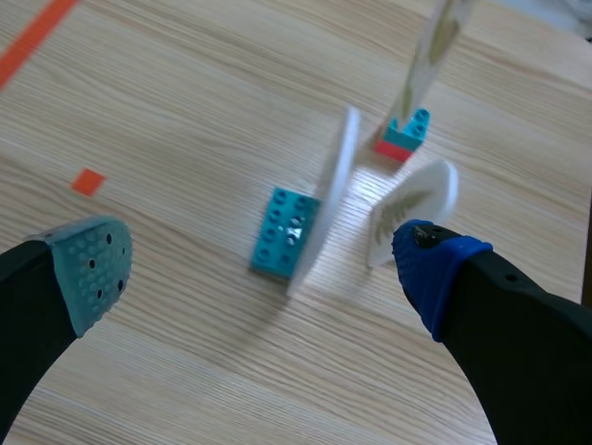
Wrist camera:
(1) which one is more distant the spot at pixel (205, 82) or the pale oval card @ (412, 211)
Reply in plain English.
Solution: Of the spot at pixel (205, 82) and the pale oval card @ (412, 211), the one farther from the camera is the spot at pixel (205, 82).
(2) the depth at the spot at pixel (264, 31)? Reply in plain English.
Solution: From the lens, the spot at pixel (264, 31) is about 38.1 cm away.
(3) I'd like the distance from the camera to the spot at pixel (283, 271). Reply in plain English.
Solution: The spot at pixel (283, 271) has a depth from the camera of 29.2 cm.
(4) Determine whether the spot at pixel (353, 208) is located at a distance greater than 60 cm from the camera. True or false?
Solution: False
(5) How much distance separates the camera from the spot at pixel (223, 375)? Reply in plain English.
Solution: The z-distance from the camera to the spot at pixel (223, 375) is 27.6 cm.
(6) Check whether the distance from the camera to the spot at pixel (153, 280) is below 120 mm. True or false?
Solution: False
